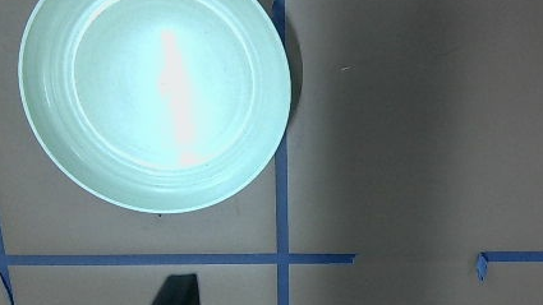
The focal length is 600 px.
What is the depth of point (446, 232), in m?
0.504
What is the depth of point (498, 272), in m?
0.516
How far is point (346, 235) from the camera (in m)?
0.503
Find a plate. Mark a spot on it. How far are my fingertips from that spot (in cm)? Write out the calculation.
Where the fingertips would meet: pixel (377, 286), depth ≈ 15.9 cm
Plate: pixel (155, 77), depth ≈ 45.5 cm
Forward = object depth - fingertip depth = 45.5 - 15.9 = 29.6 cm
Right of the fingertips ≈ -14.8 cm
Down from the fingertips ≈ -8.8 cm
Straight-line distance = √(forward² + right² + down²) = √(29.6² + (-14.8)² + (-8.8)²) = 34.2 cm
